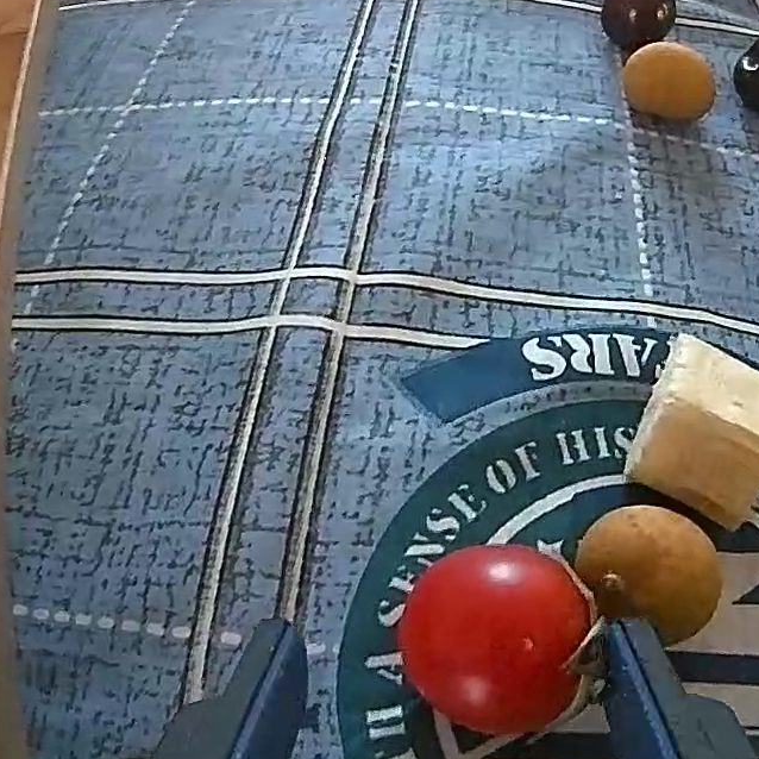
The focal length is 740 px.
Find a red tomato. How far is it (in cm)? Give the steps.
Pixel: (490, 629)
Edge pixels: (470, 728), (513, 545)
Span in the image = sqrt((513 - 470)^2 + (728 - 545)^2) = 188 px
Actual span ≈ 3.1 cm
Distance from the camera = focal length * actual span / span in the image = 740 * 3.1 / 188 = 12.2 cm
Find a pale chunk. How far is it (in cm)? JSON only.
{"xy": [709, 441], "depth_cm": 13.0}
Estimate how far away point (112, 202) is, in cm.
17.8
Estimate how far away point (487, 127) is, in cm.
19.8
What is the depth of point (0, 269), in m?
0.14
